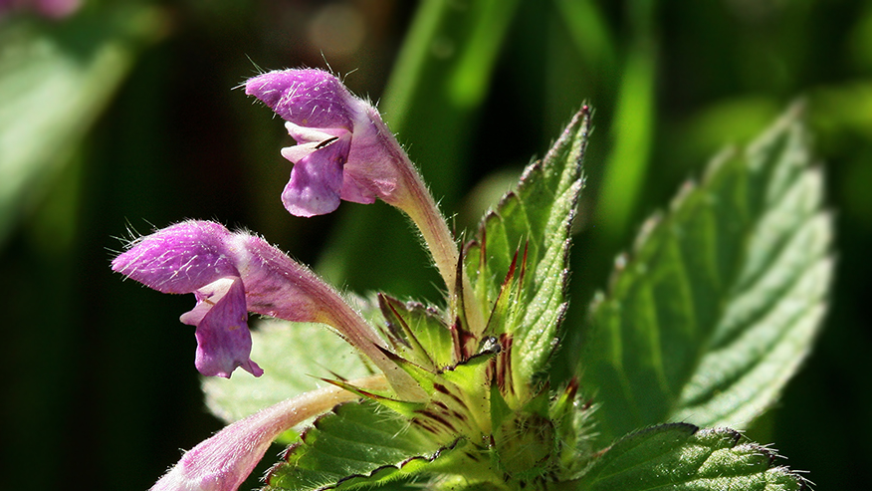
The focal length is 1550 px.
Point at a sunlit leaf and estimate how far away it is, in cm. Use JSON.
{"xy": [715, 294], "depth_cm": 11.2}
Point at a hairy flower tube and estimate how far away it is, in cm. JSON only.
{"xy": [240, 293], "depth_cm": 8.3}
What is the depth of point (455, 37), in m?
0.135
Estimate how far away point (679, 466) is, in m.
0.086
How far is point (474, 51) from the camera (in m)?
0.135
